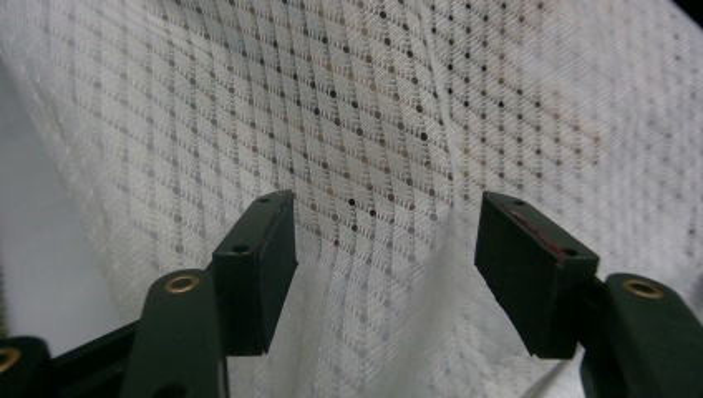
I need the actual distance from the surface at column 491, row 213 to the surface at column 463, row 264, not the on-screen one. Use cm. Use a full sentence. The Euclidean distance from the surface at column 491, row 213 to the surface at column 463, row 264 measures 5.9 centimeters.
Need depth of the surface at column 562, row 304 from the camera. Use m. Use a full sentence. The distance between the lens and the surface at column 562, row 304 is 0.070 meters.
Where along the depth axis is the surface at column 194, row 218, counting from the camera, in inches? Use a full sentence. The range from the camera to the surface at column 194, row 218 is 5.7 inches.
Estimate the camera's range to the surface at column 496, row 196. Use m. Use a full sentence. From the lens, the surface at column 496, row 196 is about 0.099 meters away.
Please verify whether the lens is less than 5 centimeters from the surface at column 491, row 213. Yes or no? no
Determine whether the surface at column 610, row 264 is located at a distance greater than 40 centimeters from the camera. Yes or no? no
